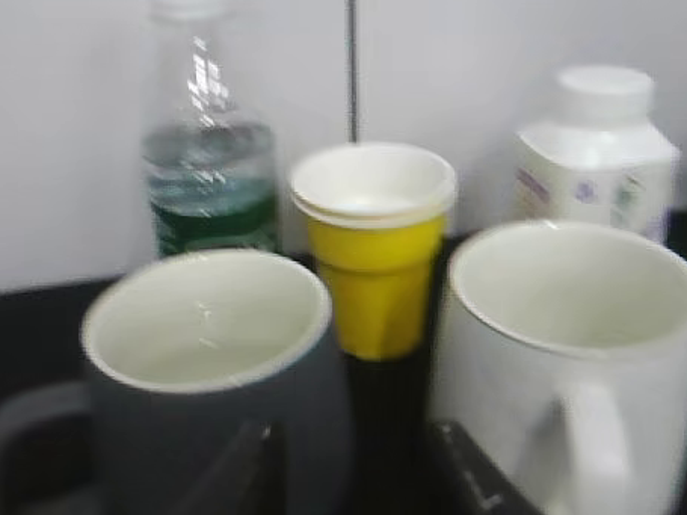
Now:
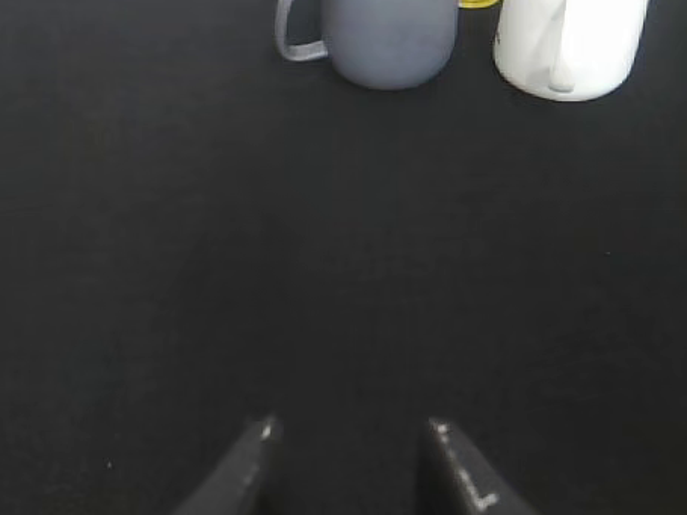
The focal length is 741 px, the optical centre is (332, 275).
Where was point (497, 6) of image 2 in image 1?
[418, 353]
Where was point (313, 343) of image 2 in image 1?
out of view
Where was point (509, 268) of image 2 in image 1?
out of view
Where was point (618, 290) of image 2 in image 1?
out of view
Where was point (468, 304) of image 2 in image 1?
out of view
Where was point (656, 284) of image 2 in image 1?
out of view
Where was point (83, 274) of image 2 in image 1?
out of view
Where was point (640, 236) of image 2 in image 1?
out of view
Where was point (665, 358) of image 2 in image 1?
out of view
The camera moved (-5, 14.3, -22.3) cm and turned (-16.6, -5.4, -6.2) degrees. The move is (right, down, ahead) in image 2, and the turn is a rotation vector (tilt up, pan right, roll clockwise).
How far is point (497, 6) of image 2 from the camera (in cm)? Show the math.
Match in image 1: (418, 353)
Lens distortion: small
Corrected for the turn = (418, 353) rotated by (16.6, 5.4, 6.2) degrees = (494, 149)
Disparity in y = 149 - 6 = 143 px
Pixels from centre = 149 - 275 = -126 px
Depth = (focal length × move down - pixels from centre × move ahead) / disparity = (741 × 14.3 - (-126) × (-22.3)) / 143 = (10596.3 - 2809.8) / 143 = 7786.5 / 143 = 54.5 cm
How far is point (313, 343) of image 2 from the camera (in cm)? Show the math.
Match in image 1: out of view, so can't triangulate
Depth by eye ≈ 35.0 cm
